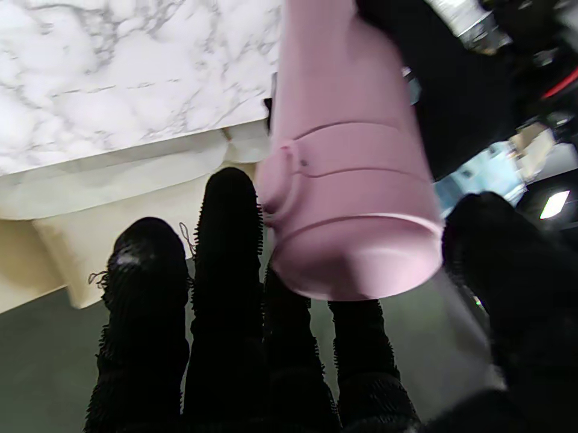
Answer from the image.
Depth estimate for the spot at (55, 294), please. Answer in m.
I'd estimate 0.480 meters.
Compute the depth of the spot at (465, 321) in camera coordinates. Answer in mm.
1237 millimeters, roughly.
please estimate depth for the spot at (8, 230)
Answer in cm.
Estimated at 46.4 centimeters.
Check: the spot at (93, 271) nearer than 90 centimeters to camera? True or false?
True.
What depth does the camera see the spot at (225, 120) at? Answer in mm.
I'd say 525 millimeters.
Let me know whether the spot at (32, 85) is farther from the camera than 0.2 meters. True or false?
True.
